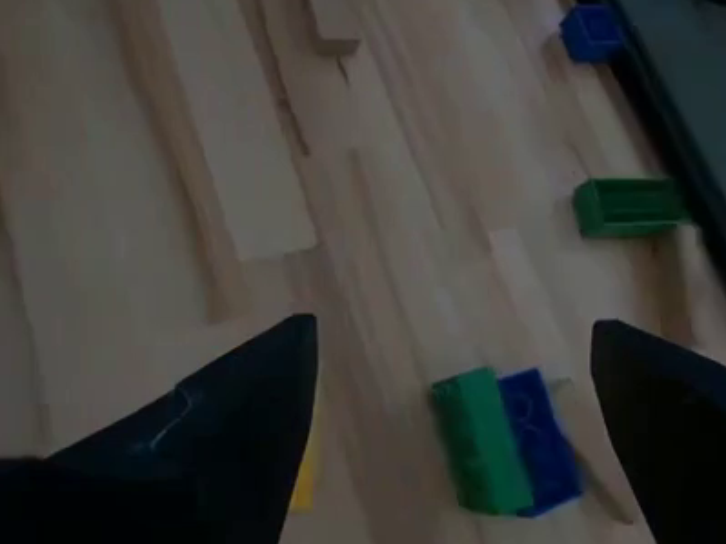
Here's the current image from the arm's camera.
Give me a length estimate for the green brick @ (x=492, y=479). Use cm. Roughly 6.2 cm.
